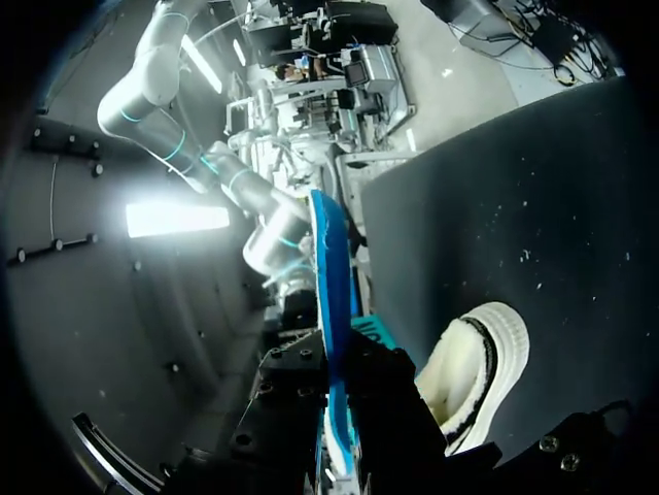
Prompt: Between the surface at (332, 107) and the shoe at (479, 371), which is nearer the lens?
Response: The shoe at (479, 371), it seems.

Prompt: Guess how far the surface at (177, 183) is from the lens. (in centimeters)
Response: 245.1 centimeters from the camera.

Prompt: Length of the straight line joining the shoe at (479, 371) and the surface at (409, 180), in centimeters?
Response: Approximately 27.1 centimeters.

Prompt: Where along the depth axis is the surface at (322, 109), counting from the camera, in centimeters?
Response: 311.5 centimeters from the camera.

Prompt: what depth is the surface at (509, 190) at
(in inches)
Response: Around 4.8 inches.

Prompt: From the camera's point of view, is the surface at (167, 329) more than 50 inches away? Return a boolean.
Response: true

